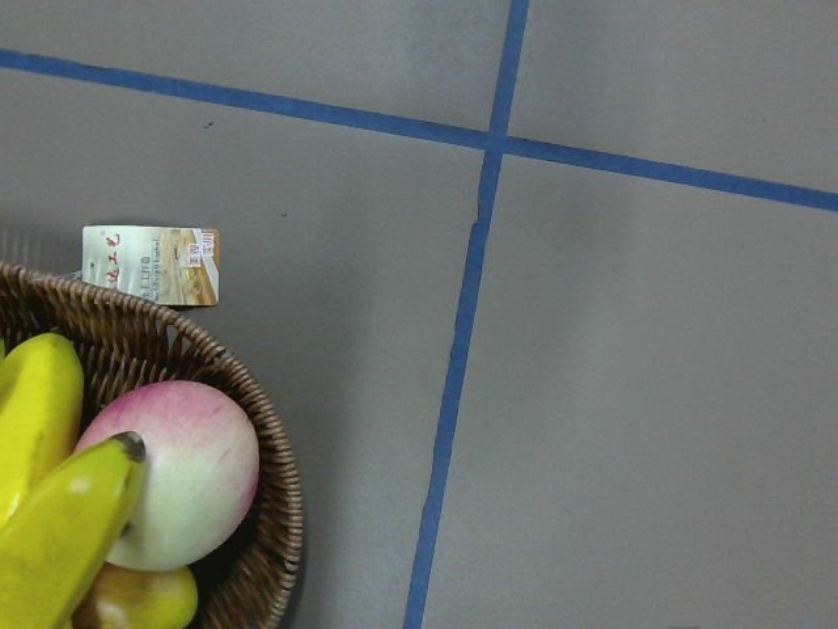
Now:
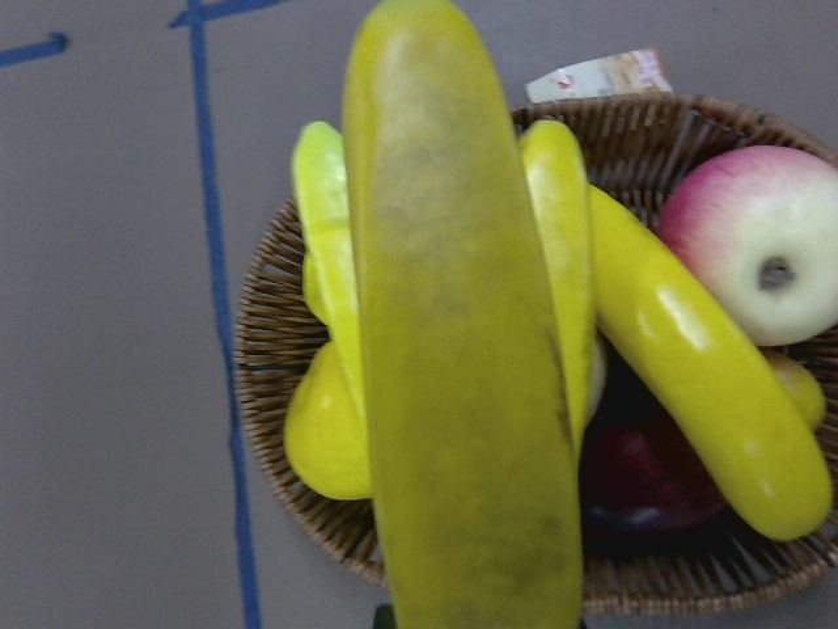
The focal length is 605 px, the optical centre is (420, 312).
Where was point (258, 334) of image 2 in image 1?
out of view
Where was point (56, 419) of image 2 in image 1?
out of view
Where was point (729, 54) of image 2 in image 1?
[278, 260]
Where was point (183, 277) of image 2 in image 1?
out of view
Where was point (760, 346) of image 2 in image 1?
[116, 570]
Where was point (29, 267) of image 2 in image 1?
out of view
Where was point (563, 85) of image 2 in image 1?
[110, 242]
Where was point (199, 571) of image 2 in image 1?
out of view
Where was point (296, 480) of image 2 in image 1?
out of view
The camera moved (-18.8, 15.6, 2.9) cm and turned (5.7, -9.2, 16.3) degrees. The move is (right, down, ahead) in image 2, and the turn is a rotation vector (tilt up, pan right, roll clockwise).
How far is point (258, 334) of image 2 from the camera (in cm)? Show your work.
Match in image 1: out of view, so can't triangulate
Depth by eye ≈ 30.3 cm
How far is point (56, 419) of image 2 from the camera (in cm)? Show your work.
Match in image 1: out of view, so can't triangulate
Depth by eye ≈ 36.5 cm
